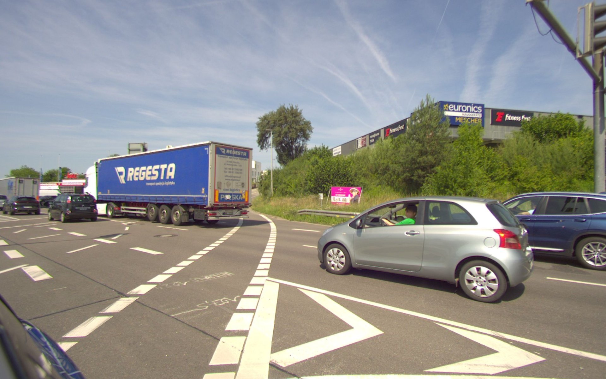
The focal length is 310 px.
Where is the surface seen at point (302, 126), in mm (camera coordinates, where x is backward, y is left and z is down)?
(-52711, -629, -10045)

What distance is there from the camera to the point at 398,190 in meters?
28.4

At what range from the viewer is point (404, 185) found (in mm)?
29995

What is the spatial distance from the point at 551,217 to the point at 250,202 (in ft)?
40.6

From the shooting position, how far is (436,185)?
26803mm

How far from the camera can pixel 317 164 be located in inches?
1263

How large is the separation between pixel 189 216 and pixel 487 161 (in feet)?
73.6

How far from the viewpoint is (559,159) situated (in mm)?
24356

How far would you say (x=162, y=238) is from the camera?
11.4 meters

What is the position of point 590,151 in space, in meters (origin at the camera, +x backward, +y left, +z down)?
(-22.38, -20.74, -2.54)

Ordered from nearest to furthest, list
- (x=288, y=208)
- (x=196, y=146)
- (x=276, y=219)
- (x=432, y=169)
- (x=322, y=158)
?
(x=196, y=146), (x=276, y=219), (x=288, y=208), (x=432, y=169), (x=322, y=158)

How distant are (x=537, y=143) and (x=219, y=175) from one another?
25.1 metres

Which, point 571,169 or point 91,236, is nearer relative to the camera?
point 91,236

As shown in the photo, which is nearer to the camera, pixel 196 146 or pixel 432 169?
pixel 196 146

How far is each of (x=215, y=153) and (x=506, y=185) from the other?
77.2 ft

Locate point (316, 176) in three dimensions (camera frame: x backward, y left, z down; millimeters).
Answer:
(-31861, -1812, -1205)

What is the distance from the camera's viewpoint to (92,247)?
359 inches

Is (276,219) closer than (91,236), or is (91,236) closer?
(91,236)

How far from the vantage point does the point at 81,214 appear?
1694 centimetres

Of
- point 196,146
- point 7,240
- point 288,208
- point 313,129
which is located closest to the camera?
point 7,240

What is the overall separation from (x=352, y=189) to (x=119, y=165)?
56.6ft

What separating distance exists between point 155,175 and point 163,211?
2.03 meters

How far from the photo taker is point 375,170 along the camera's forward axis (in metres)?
32.6
